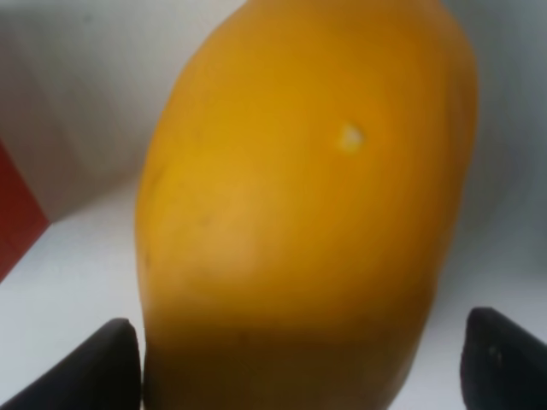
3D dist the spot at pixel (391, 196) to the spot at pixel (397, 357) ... 29 millimeters
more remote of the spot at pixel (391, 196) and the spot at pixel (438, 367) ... the spot at pixel (438, 367)
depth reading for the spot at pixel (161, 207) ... 83 millimeters
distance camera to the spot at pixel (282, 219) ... 75 millimeters
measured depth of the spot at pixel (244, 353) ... 80 millimeters
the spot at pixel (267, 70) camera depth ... 76 millimeters
